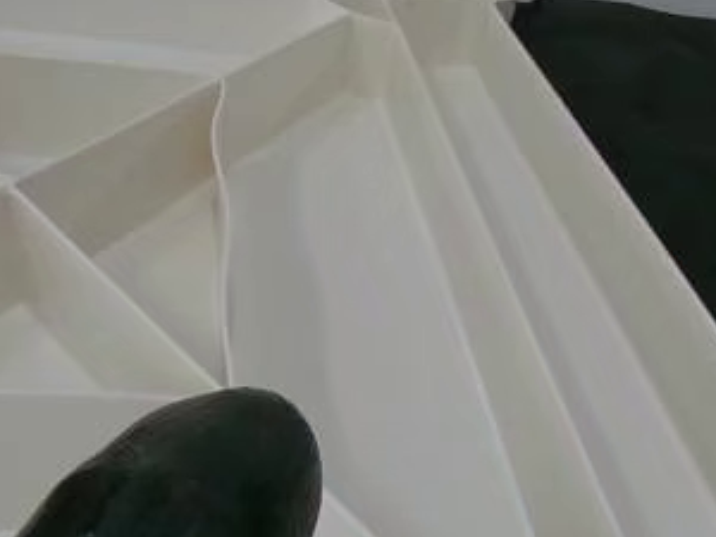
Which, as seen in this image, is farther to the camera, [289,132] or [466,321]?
[289,132]

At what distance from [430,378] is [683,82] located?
12.15 inches

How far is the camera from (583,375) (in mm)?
231

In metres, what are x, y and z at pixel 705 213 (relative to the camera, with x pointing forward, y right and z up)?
(0.348, 0.128, 0.021)

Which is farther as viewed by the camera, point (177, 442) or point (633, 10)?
point (633, 10)

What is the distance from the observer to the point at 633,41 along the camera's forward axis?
51.0 centimetres

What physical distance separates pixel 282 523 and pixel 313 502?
0.010 metres

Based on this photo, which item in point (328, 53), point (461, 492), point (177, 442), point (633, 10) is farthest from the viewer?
point (633, 10)

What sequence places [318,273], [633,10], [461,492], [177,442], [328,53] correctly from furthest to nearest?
[633,10] → [328,53] → [318,273] → [461,492] → [177,442]

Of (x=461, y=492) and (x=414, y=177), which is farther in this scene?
(x=414, y=177)

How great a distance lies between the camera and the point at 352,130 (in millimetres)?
363

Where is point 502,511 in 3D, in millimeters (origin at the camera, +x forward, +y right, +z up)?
(199, 30, -51)

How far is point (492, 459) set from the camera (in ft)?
0.702

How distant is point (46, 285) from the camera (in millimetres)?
242

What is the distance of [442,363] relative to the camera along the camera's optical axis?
0.792 ft

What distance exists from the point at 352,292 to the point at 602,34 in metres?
0.306

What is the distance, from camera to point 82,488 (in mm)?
74

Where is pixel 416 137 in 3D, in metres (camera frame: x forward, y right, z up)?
(0.352, 0.022, 0.046)

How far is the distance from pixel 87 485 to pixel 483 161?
27.5 centimetres

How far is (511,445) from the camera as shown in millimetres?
216

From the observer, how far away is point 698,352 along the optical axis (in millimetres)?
227

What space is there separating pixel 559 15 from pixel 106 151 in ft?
1.053
